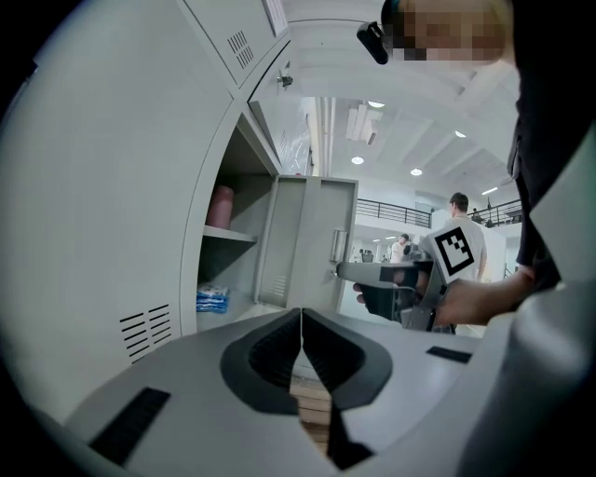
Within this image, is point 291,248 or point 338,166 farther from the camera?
point 338,166

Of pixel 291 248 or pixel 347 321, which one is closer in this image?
pixel 347 321

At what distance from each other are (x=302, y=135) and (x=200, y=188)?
0.823 m

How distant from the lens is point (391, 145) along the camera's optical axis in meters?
4.220

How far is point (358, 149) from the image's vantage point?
16.455 ft

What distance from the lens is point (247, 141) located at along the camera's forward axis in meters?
0.269

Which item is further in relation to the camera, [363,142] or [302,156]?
[363,142]

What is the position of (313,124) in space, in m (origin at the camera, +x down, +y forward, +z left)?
(-3.723, 3.836, -0.463)

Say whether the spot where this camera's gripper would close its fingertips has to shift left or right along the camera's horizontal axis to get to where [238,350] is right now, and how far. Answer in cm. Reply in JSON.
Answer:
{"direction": "left", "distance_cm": 3.4}

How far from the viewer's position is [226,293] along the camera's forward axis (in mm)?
348

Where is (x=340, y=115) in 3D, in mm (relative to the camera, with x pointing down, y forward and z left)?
(-4139, 3758, -1390)

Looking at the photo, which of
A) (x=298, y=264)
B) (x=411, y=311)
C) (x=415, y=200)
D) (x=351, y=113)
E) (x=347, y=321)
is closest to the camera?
(x=347, y=321)

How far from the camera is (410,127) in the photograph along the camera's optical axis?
3.182 m

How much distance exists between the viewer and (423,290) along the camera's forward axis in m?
0.142

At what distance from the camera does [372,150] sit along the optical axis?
488.0 centimetres

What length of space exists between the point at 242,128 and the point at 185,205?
0.203 m

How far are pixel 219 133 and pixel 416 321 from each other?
383 mm

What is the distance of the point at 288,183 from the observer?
0.438m

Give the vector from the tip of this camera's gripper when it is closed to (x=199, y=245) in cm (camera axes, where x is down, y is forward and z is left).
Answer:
(-4.3, 6.9, 15.2)

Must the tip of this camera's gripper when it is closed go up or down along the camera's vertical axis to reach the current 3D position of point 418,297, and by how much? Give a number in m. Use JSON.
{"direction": "down", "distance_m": 0.028}

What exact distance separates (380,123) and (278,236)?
18.705 feet

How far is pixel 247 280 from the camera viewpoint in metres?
0.465

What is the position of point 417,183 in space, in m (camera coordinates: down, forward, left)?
(-2.527, 5.145, -5.497)

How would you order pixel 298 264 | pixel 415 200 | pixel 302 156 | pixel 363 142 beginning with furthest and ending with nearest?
pixel 415 200 > pixel 363 142 > pixel 302 156 > pixel 298 264

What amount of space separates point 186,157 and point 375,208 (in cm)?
704.7

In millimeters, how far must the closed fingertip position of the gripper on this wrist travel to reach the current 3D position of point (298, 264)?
292

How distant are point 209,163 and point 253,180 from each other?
1.128 feet
